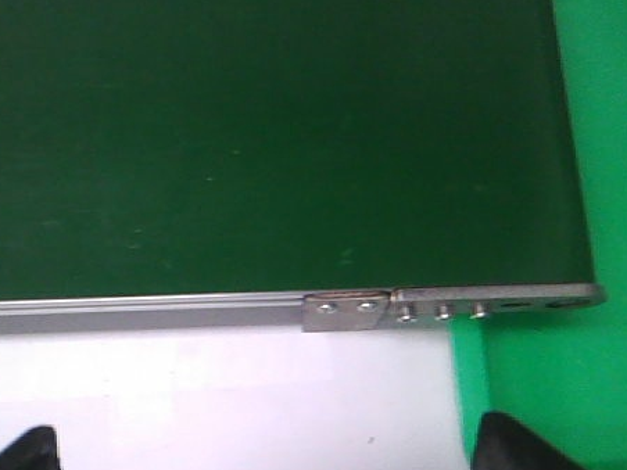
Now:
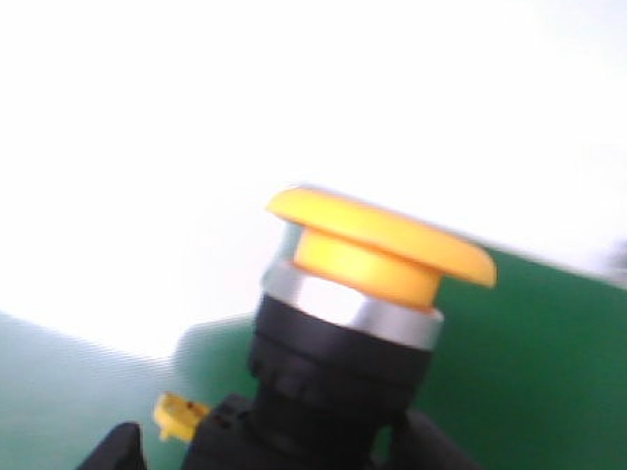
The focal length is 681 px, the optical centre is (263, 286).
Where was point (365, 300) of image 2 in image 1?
out of view
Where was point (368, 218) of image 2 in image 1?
out of view
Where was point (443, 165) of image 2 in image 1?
out of view
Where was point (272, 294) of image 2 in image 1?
out of view
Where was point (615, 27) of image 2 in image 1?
out of view
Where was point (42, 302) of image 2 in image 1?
out of view
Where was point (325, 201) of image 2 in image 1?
out of view
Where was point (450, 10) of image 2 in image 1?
out of view
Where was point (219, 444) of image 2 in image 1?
on the gripper
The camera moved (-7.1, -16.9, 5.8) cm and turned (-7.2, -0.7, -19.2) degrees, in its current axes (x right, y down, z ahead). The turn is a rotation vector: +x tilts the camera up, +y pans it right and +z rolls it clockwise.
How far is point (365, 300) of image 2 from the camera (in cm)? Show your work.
In image 1: out of view, so can't triangulate
Depth by eye ≈ 10.3 cm
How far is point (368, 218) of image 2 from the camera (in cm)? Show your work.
In image 1: out of view, so can't triangulate
Depth by eye ≈ 10.3 cm
